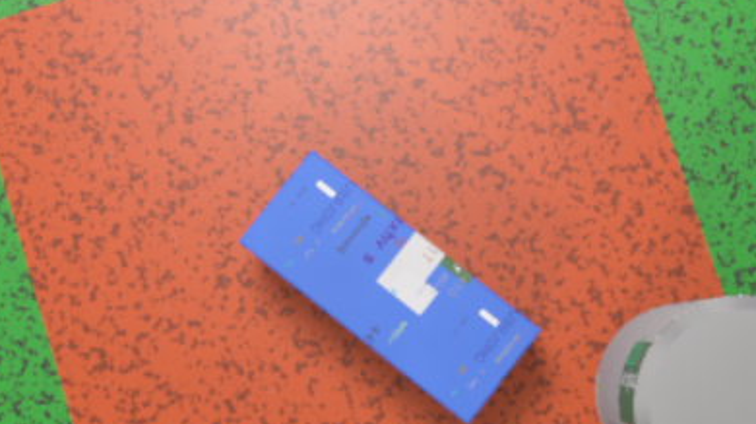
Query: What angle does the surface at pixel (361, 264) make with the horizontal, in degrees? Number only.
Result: 0
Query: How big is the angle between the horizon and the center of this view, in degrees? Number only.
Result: 84
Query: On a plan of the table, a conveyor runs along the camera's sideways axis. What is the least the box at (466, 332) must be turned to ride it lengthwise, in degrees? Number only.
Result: 39
